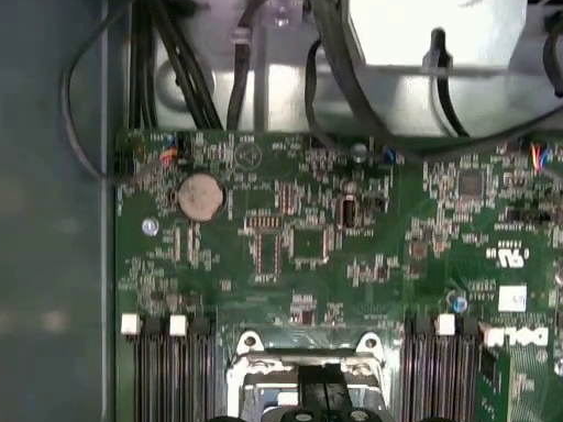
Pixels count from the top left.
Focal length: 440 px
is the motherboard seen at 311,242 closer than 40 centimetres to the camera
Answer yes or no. yes
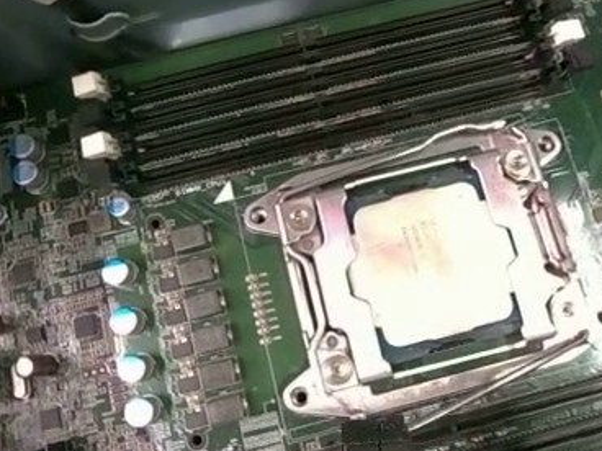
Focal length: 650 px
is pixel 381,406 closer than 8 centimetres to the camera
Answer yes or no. no
